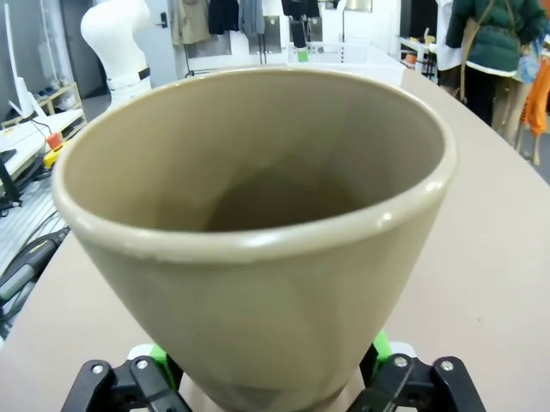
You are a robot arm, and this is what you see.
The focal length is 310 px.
How far off is pixel (511,27) from whoever took this picture?
=> Roughly 109.9 centimetres
How far off is pixel (175,37) from whoever took this picture?
=> Roughly 313.6 centimetres
How far off is pixel (133,85) from whoever took this picture?
=> Roughly 66.8 centimetres
How far off is pixel (460,301) from whoever took this picture?
=> Roughly 19.8 centimetres
How far off is pixel (318,30) from whoever took this picture?
=> Roughly 323.6 centimetres
How far off is pixel (33,50) from whoever took this picture?
=> Roughly 220.6 centimetres
depth from camera for pixel (113,34)
=> Roughly 54.0 centimetres
how far is pixel (460,301) from pixel (113,34) in real life
=> Roughly 76.3 centimetres
